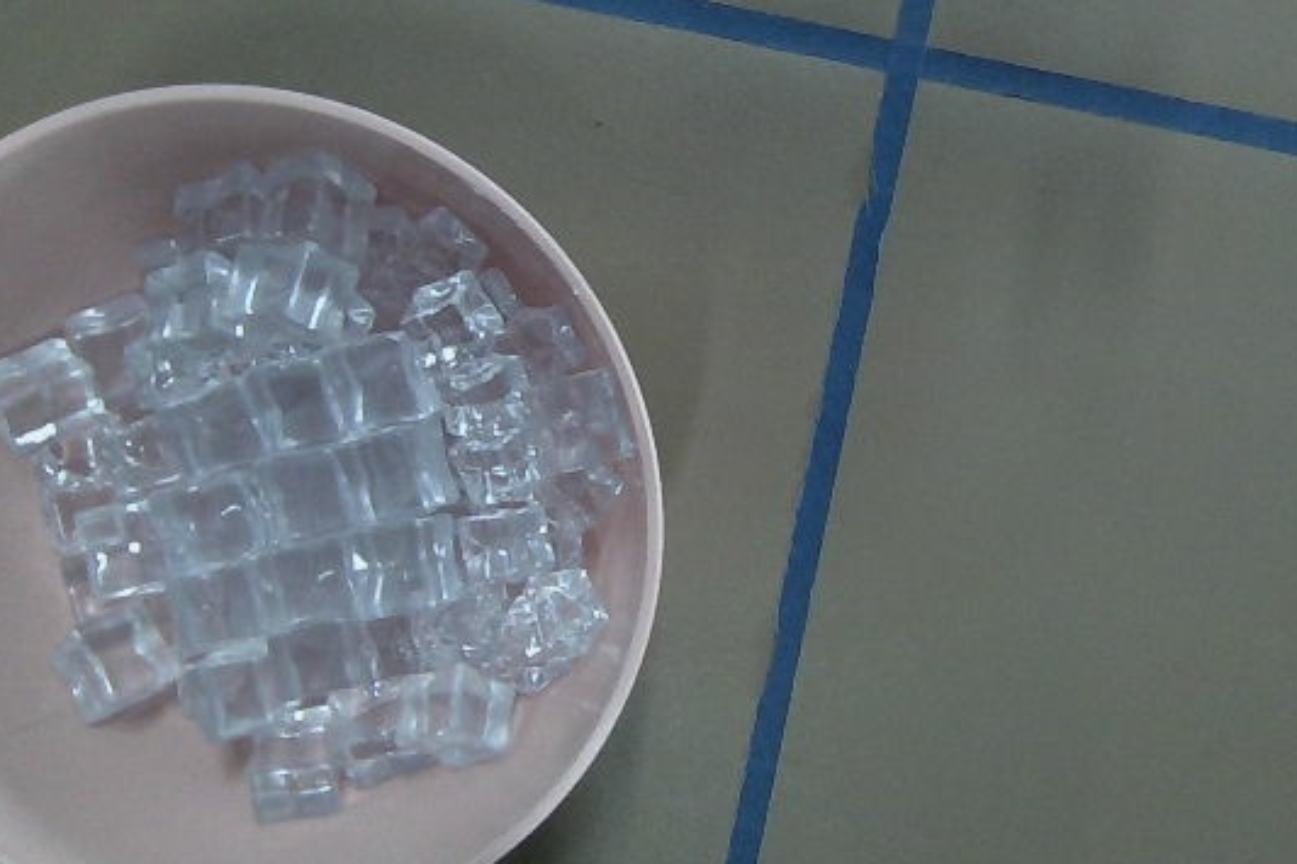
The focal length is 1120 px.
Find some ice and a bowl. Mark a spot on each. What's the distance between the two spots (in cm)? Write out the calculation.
Ice: pixel (115, 665), depth ≈ 31.8 cm
Bowl: pixel (120, 818), depth ≈ 30.1 cm
Offset across the image ≈ 3.9 cm
Depth offset = 31.8 − 30.1 = 1.7 cm
Straight-line distance = √(offset across the image² + depth offset²) = √(3.9² + 1.7²) = 4.3 cm
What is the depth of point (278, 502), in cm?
30.0
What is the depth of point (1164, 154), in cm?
35.5
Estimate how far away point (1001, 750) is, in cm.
37.0
